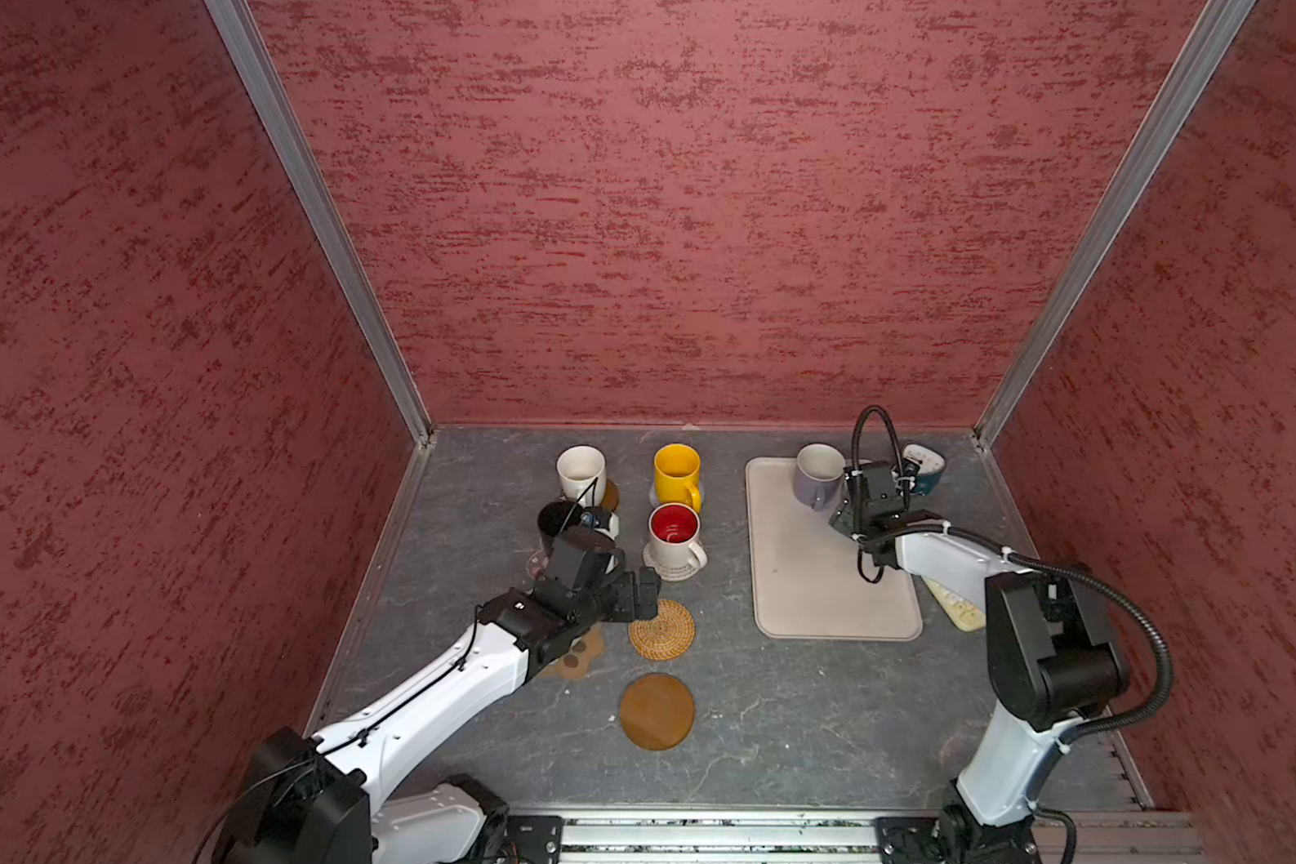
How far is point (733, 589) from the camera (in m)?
1.00
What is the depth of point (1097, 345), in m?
0.96
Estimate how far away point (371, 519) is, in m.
1.10
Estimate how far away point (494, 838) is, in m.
0.67
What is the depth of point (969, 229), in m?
0.93
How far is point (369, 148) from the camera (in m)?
0.85
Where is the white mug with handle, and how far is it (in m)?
(581, 469), 1.070 m
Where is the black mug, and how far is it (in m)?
(554, 517), 0.951 m
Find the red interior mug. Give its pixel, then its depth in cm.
(674, 527), 103.7 cm
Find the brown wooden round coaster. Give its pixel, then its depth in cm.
(656, 710), 87.4 cm
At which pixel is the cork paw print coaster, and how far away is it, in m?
(585, 648), 0.929 m
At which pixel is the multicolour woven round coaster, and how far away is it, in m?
(686, 572), 1.019 m
